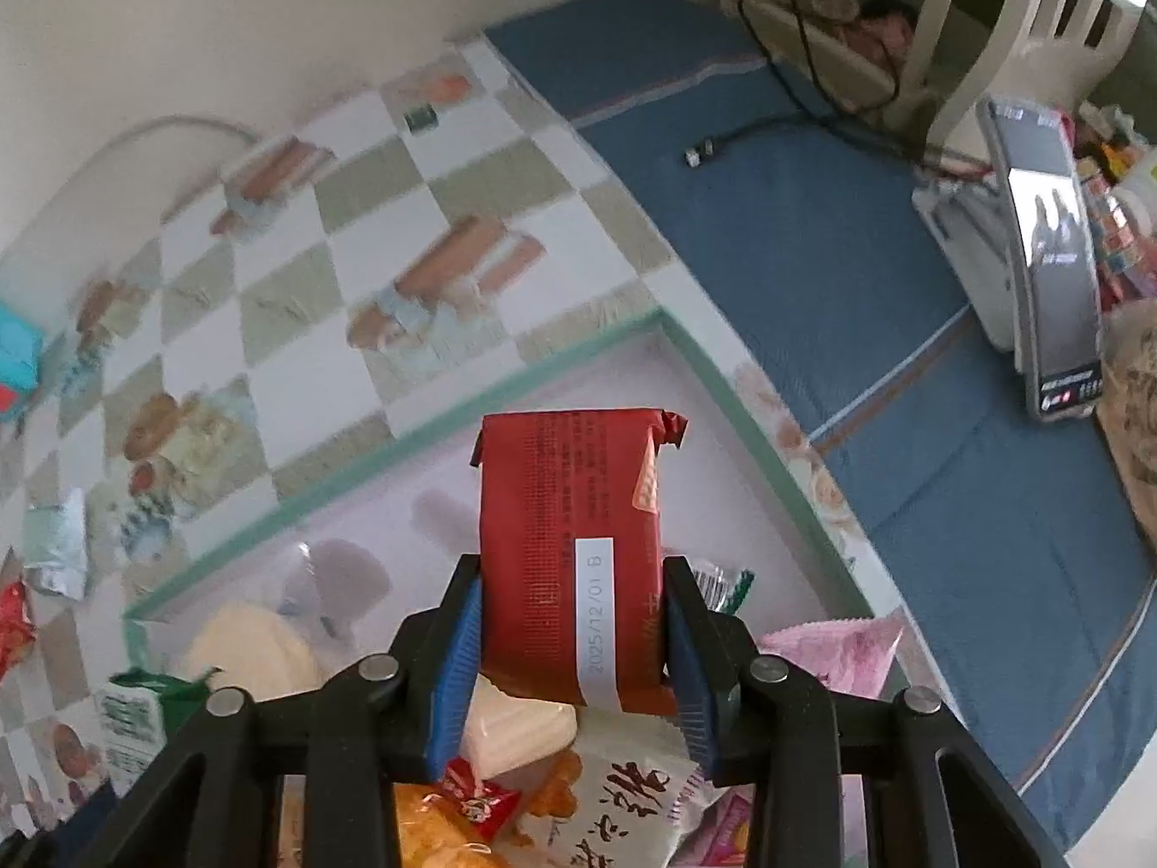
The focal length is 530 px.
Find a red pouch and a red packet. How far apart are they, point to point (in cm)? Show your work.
Red pouch: at (568, 482), depth ≈ 11.5 cm
Red packet: at (488, 806), depth ≈ 14.7 cm
Gap across the image ≈ 12.2 cm
Depth gap = 14.7 - 11.5 = 3.2 cm
Straight-line distance = √(gap across the image² + depth gap²) = √(12.2² + 3.2²) = 12.6 cm
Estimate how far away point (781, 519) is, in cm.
18.5
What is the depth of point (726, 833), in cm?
12.7
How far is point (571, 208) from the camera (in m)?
0.254
